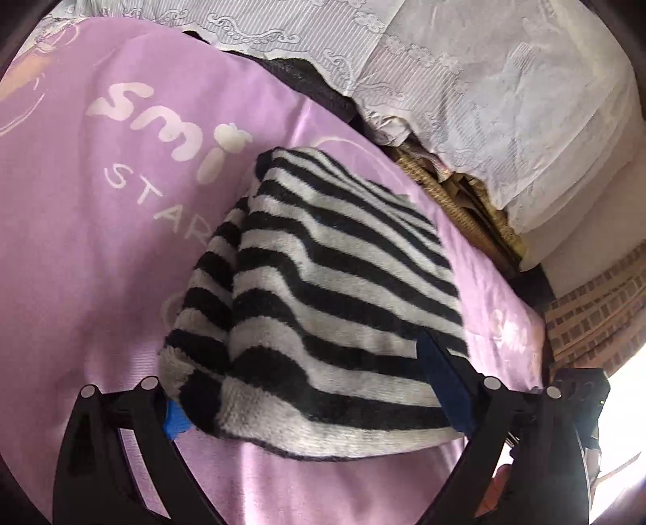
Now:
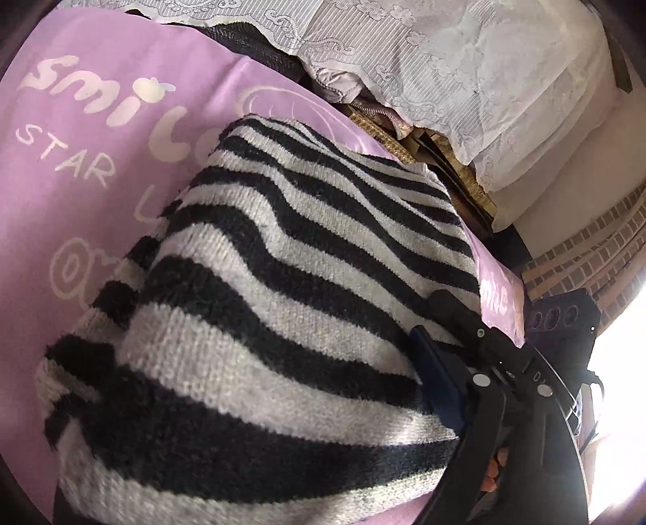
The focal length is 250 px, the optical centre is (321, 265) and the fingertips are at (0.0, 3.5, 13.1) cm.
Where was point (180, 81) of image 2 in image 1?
[255, 128]
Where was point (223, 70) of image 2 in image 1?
[291, 115]
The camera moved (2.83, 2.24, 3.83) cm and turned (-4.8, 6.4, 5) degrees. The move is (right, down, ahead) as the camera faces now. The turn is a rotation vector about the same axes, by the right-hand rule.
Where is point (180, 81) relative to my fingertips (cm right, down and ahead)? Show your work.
Same point in image 1: (255, 128)
Lens distortion: too large to triangulate
Depth ≈ 14.3 cm
Right of the camera ≈ -12.0 cm
Down from the camera ≈ -15.6 cm
Offset = (right, down, depth) - fingertips = (-12.0, -15.6, 14.3) - (0.0, 3.5, 13.1) = (-12.0, -19.1, 1.2) cm
Between the fingers? no
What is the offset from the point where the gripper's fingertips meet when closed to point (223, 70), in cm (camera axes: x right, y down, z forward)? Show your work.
Same point in image 1: (291, 115)
Lens distortion: too large to triangulate
Depth ≈ 18.9 cm
Right of the camera ≈ -10.3 cm
Down from the camera ≈ -20.8 cm
Offset = (right, down, depth) - fingertips = (-10.3, -20.8, 18.9) - (0.0, 3.5, 13.1) = (-10.3, -24.3, 5.8) cm
Between the fingers? no
